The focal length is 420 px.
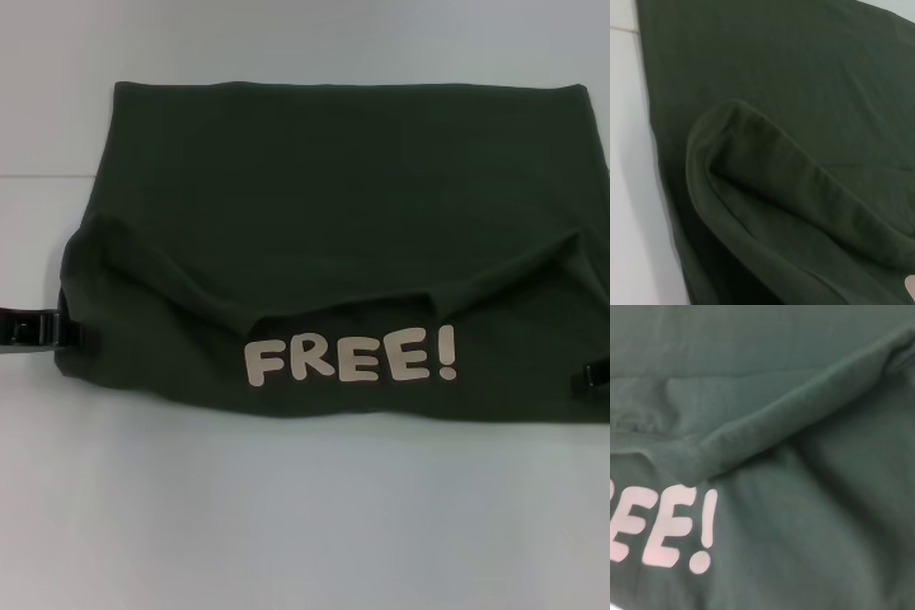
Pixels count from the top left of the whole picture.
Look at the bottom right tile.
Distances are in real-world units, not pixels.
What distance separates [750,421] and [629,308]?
22.1 centimetres

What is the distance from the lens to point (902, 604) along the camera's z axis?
0.658 ft

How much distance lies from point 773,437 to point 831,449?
3.5cm

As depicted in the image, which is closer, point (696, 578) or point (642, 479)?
point (696, 578)

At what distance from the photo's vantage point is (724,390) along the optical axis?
301 mm

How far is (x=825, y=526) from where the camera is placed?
231mm

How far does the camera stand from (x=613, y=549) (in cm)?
29.6

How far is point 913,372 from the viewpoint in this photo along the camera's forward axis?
0.233 metres

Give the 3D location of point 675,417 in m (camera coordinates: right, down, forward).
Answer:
(-0.065, -0.029, 0.314)

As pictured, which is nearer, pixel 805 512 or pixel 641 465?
pixel 805 512

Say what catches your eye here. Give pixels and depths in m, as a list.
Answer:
- lettering (641, 524): 0.293 m

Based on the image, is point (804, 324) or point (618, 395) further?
point (618, 395)

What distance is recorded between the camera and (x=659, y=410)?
325 mm

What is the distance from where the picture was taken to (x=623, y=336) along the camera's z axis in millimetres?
376

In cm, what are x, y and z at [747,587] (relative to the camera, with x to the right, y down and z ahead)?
(-0.9, 7.4, 24.0)

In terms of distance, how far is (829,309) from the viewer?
28.1 cm

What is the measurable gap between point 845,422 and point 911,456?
44 millimetres

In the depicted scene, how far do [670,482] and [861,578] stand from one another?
148mm
